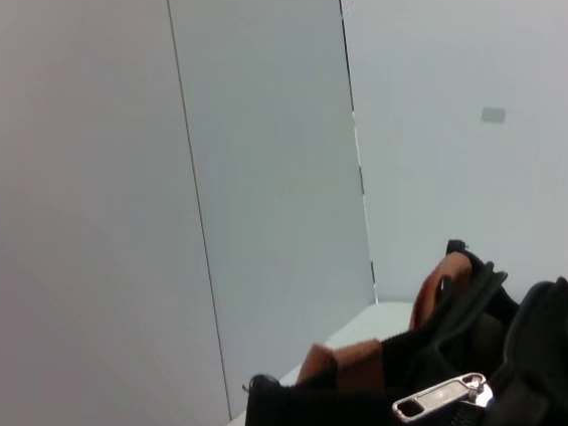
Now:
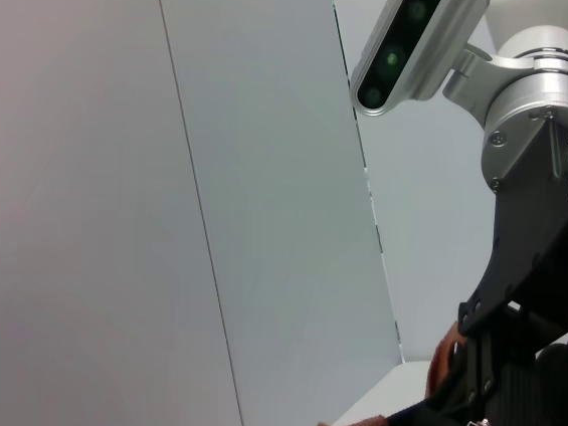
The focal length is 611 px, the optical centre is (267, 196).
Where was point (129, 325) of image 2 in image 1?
[113, 248]
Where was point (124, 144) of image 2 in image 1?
[112, 64]
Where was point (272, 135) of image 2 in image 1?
[263, 67]
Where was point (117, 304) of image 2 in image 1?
[101, 227]
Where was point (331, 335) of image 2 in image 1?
[310, 271]
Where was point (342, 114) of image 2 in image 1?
[333, 52]
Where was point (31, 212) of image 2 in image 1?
[16, 127]
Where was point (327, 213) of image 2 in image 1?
[312, 152]
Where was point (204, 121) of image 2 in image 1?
[194, 47]
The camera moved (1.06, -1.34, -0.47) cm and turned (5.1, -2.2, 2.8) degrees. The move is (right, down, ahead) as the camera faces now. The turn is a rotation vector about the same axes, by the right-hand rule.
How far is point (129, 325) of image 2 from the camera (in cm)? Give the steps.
Match in image 1: (113, 248)
Lens distortion: small
With the camera's turn undone = (113, 248) rotated by (-5.1, 2.2, -2.8) degrees = (140, 310)
Parallax in y = 310 - 325 = -15 px
Pixels from centre = 310 - 196 = 114 px
Depth = (focal length * move down - pixels from centre * move ahead) / parallax = (611 * (-1.34) - 114 * (-0.47)) / (-15) = (-818.74 - (-53.58)) / (-15) = -765.16 / (-15) = 51.0 cm
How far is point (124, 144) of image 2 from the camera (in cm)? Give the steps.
Match in image 1: (112, 64)
Lens distortion: small
With the camera's turn undone = (112, 64) rotated by (-5.1, 2.2, -2.8) degrees = (134, 128)
Parallax in y = 128 - 144 = -16 px
Pixels from centre = 128 - 196 = -68 px
Depth = (focal length * move down - pixels from centre * move ahead) / parallax = (611 * (-1.34) - (-68) * (-0.47)) / (-16) = (-818.74 - 31.96) / (-16) = -850.7 / (-16) = 53.2 cm
